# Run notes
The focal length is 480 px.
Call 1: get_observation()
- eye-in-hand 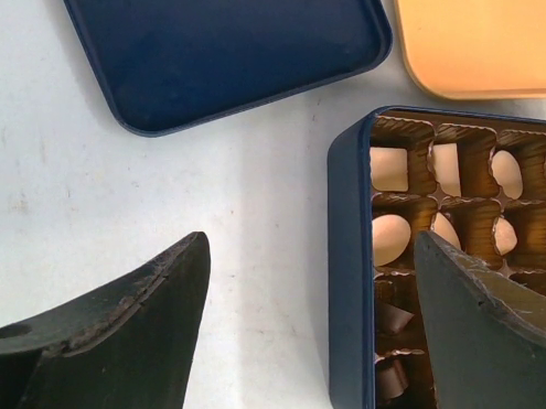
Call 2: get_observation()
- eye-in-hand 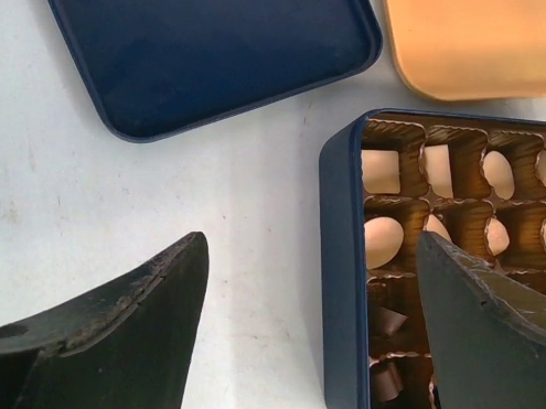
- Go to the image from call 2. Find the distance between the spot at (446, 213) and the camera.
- 29.7 centimeters
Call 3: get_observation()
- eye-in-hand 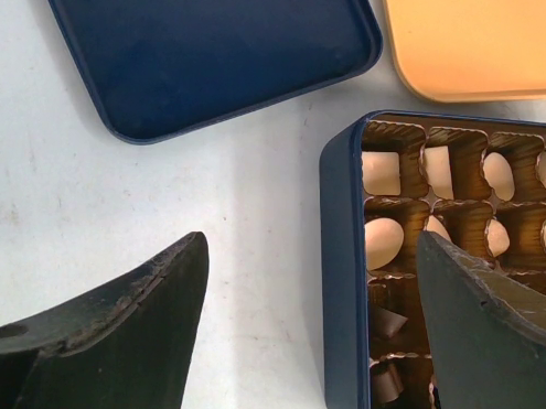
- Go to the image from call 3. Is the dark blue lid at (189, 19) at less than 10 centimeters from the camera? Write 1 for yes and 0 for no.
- 0
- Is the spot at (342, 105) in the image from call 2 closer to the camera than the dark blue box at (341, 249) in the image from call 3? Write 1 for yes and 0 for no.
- 0
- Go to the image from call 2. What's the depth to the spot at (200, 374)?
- 27.1 centimeters
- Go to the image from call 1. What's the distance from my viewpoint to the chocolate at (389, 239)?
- 27.9 centimeters
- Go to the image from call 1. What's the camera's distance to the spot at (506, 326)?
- 7.6 centimeters
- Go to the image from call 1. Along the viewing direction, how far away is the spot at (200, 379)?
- 27.1 centimeters
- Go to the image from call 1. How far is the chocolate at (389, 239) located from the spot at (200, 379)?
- 13.3 centimeters
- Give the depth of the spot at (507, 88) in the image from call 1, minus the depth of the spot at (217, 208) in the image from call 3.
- 5.1 centimeters
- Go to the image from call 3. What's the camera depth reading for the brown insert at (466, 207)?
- 29.1 centimeters
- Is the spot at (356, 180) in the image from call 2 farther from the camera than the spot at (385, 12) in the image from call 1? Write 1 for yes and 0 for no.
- 0
